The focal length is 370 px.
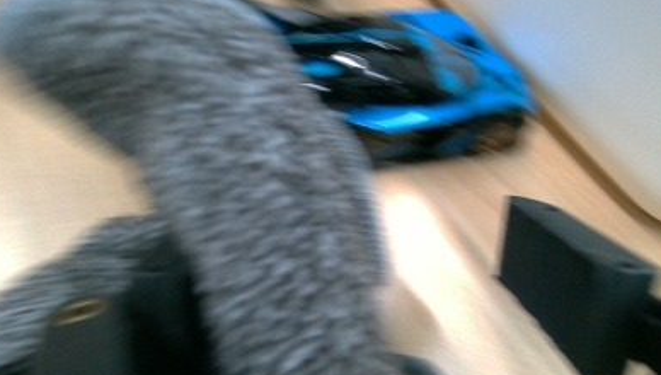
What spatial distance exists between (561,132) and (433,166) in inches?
2.94

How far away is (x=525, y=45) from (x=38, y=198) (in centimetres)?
19.9

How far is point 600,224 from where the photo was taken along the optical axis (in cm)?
15.2

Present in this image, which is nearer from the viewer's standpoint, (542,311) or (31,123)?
(542,311)

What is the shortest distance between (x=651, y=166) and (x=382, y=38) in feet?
0.39

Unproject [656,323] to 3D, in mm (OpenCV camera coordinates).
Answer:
(54, 22, 59)

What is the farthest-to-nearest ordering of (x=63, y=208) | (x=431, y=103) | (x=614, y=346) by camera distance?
(x=431, y=103) > (x=63, y=208) > (x=614, y=346)

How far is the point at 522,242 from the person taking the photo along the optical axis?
81mm

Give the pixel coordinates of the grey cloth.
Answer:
[232,174]

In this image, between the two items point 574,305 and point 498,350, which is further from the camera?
point 498,350

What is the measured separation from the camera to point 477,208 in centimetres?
14.1

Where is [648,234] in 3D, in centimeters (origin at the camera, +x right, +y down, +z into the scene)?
(13.6, 2.0, 15.4)

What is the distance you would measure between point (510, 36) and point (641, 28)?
0.05 metres

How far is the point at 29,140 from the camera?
0.12 meters

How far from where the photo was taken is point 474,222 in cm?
13.8

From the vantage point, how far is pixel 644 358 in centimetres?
6.2

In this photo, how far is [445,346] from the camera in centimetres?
11.1

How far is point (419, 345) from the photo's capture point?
110mm
